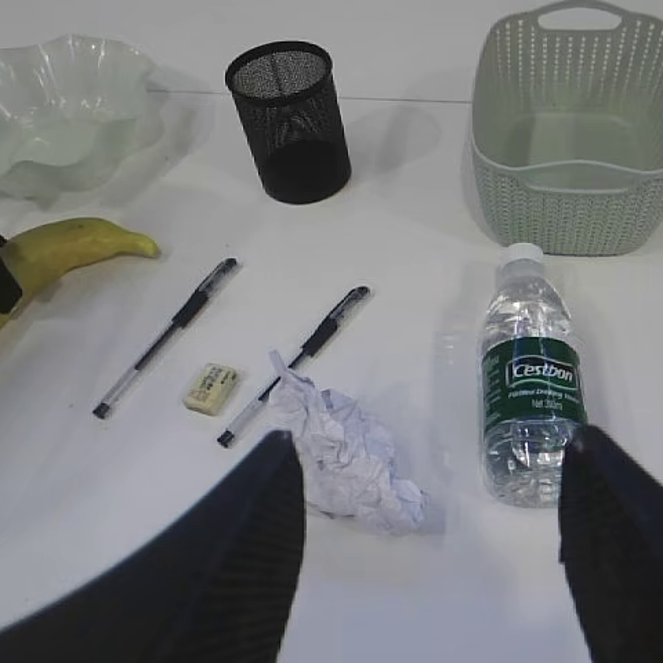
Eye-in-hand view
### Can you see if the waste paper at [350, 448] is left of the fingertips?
Yep.

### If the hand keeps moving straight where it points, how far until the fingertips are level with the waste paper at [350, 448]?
8 in.

